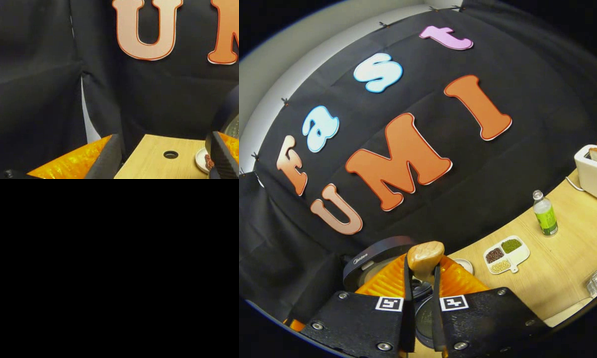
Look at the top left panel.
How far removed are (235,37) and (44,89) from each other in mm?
806

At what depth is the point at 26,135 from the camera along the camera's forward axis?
0.71 m

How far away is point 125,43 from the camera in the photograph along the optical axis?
86.7 centimetres

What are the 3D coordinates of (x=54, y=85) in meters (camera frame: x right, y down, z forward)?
(-0.290, -0.008, 0.847)

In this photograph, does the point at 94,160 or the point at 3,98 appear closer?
the point at 94,160

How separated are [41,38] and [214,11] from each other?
2.354ft

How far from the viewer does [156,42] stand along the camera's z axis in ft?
2.59

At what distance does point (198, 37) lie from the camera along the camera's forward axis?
0.69 metres

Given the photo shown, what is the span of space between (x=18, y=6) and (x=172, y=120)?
861 millimetres

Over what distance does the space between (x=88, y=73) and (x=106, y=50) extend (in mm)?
174

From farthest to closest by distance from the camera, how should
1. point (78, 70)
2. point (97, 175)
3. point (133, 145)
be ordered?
point (133, 145) → point (78, 70) → point (97, 175)

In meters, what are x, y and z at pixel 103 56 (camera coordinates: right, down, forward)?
(-0.085, -0.182, 0.977)

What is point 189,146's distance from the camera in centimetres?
76.7

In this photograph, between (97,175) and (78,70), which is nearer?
(97,175)

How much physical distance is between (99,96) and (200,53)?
1.940ft

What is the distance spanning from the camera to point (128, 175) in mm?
606

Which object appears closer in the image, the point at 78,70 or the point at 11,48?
the point at 11,48

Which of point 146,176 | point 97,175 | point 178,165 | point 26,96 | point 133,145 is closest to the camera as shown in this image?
point 97,175

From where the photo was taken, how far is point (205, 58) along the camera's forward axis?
712 mm

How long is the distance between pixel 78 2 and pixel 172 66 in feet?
1.92

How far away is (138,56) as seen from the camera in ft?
2.82

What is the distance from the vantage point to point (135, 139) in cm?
111.4

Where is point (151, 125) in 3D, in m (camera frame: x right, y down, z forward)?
(0.157, 0.210, 0.986)
